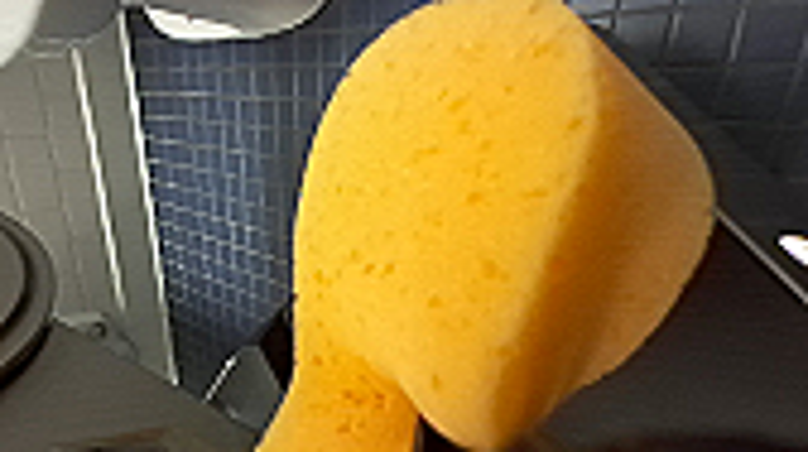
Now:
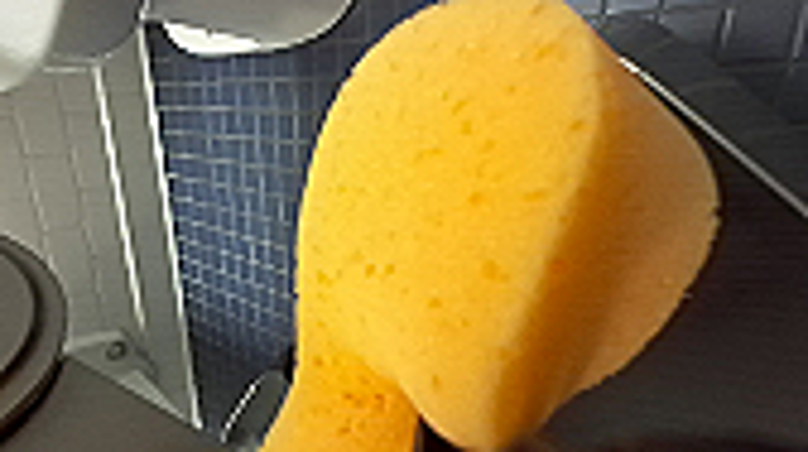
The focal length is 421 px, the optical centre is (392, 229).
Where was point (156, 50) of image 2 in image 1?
[136, 35]
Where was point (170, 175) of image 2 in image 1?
[151, 161]
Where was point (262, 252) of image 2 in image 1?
[245, 237]
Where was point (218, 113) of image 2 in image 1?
[199, 98]
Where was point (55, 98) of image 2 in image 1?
[33, 80]
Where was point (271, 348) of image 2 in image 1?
[248, 328]
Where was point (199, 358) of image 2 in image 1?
[179, 340]
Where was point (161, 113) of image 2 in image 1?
[142, 98]
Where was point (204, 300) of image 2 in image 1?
[185, 285]
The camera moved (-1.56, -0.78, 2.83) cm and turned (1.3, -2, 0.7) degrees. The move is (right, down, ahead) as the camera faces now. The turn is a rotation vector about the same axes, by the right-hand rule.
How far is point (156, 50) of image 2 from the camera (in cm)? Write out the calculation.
Same point in image 1: (136, 35)
Lens distortion: small
Without the rotation = (136, 35) rotated by (-1.3, 2, -0.7) degrees = (156, 53)
Disparity in y = 53 − 50 = 3 px, too small to triangulate
Estimated depth ≈ 94.9 cm
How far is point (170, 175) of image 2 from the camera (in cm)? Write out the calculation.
Same point in image 1: (151, 161)
Lens distortion: small
Without the rotation = (151, 161) rotated by (-1.3, 2, -0.7) degrees = (170, 175)
Disparity in x = 170 − 170 = 0 px, too small to triangulate
Estimated depth ≈ 103.4 cm
